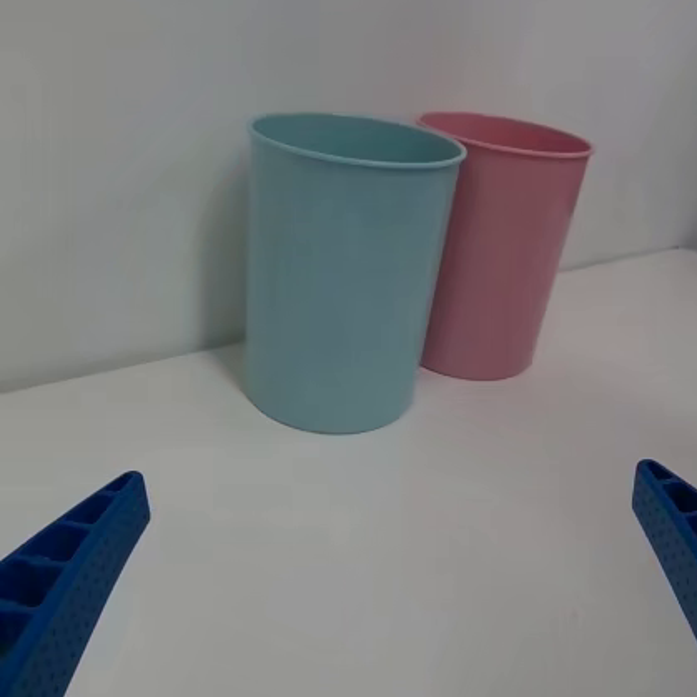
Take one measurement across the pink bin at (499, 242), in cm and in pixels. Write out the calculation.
Physical size ≈ 25.7 cm
Edges: (504, 118), (504, 378)
Size in pixels = 378 − 118 = 260 px
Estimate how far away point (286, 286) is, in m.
0.462
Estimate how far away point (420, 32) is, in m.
0.609
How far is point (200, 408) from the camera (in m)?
0.515
